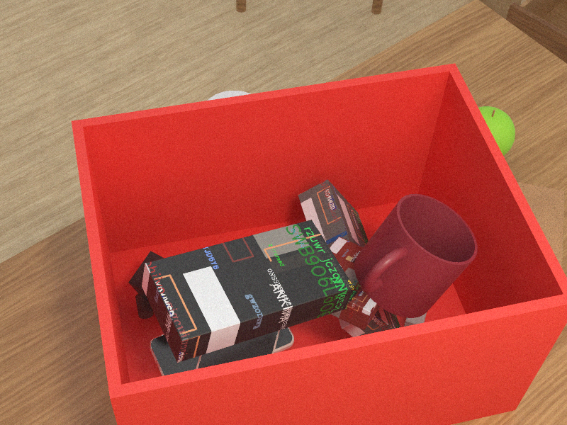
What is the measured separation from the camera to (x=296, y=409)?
78.1 centimetres

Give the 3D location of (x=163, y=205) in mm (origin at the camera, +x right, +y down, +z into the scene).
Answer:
(-134, -8, 974)

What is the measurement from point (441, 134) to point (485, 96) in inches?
10.53

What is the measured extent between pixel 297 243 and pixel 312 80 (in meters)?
1.512

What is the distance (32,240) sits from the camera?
6.384 feet

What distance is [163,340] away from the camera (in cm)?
94.5

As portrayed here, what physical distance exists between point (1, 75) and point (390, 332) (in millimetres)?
1793

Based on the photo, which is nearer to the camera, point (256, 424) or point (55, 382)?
point (256, 424)

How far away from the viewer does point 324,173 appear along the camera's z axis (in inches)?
39.38

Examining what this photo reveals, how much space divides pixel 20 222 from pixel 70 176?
16.5cm

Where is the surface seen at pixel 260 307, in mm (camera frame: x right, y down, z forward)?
(-20, 83, 764)

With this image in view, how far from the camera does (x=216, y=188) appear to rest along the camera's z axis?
38.33 inches

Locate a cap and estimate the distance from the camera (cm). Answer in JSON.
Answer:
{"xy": [143, 307], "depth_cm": 95.9}

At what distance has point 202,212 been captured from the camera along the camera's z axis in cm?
100.1

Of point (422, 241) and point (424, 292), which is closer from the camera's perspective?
point (424, 292)

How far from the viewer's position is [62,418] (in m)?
0.898

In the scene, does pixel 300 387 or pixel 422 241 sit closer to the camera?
pixel 300 387

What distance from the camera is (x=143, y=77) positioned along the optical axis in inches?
89.25

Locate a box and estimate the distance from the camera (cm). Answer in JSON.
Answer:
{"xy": [244, 289], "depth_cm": 77.3}
